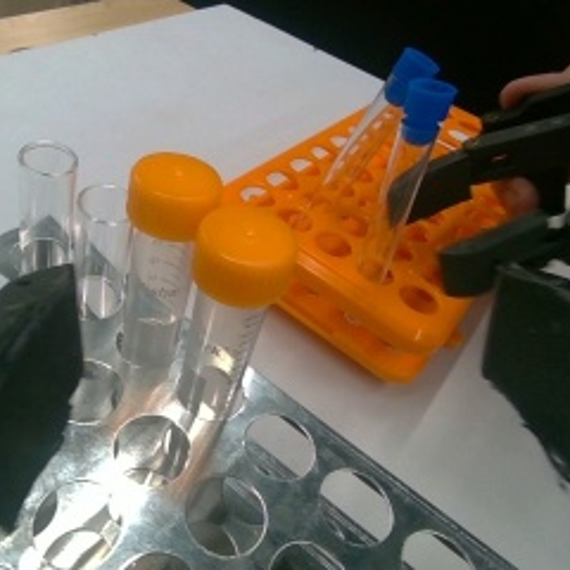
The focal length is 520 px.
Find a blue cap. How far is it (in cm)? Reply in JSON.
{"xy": [431, 93], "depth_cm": 17.4}
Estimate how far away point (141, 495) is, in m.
0.117
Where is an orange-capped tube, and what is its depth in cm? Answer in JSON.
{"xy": [245, 243], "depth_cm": 10.2}
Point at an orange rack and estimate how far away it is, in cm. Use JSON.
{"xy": [388, 324], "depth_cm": 21.2}
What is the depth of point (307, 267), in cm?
22.6
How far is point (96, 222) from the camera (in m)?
0.126
